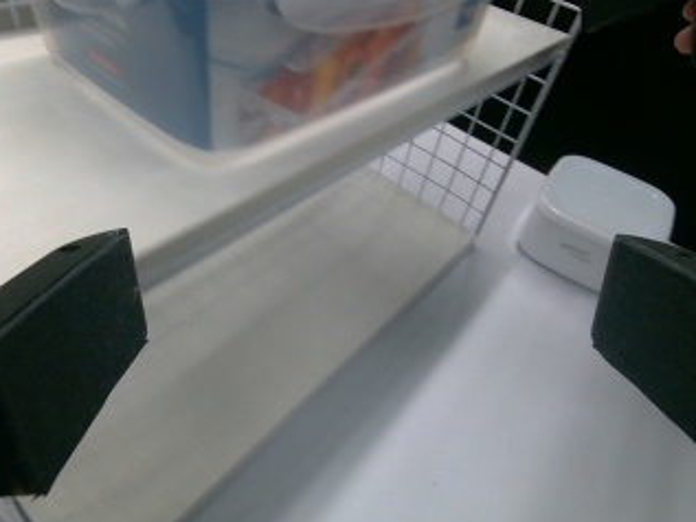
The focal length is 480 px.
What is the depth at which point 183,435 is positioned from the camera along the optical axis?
279 mm

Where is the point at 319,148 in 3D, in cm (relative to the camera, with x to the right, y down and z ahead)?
(-1.1, -4.2, 17.6)

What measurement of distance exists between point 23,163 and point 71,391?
0.347 ft

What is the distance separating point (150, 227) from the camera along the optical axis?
0.134 metres

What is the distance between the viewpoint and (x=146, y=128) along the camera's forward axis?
0.162m

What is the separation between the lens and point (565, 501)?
1.010ft

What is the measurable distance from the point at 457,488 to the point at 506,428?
0.060 metres

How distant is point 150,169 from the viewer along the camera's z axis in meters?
0.150

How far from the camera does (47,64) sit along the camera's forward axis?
7.32 inches

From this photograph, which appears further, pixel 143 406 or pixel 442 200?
pixel 442 200

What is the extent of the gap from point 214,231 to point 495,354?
0.970ft

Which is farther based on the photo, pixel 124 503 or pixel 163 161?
pixel 124 503

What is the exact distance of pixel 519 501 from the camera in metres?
0.302

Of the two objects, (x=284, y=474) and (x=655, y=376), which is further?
(x=284, y=474)

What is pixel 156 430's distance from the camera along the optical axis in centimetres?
27.8

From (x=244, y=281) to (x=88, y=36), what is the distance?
0.753 feet

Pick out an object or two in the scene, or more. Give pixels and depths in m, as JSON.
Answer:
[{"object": "small white dish", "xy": [596, 216], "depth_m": 0.430}]

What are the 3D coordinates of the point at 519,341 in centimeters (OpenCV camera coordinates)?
(14.0, 6.6, 39.4)
